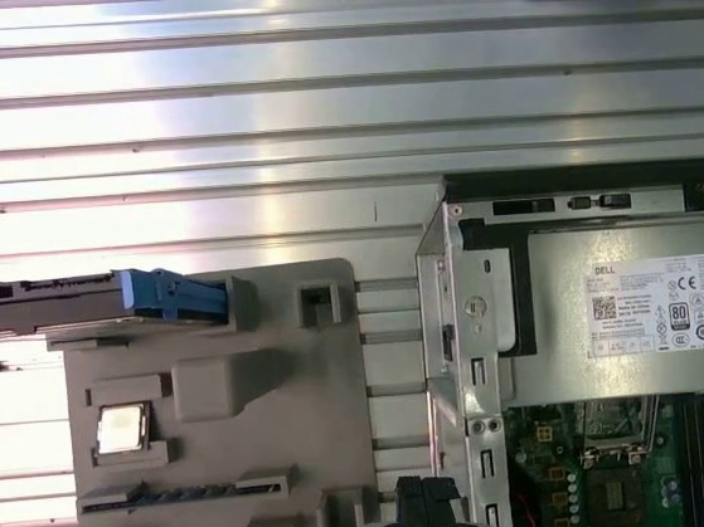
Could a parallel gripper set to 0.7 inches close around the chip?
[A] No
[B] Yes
[A]
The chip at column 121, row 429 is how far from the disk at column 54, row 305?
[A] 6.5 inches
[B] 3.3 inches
[A]
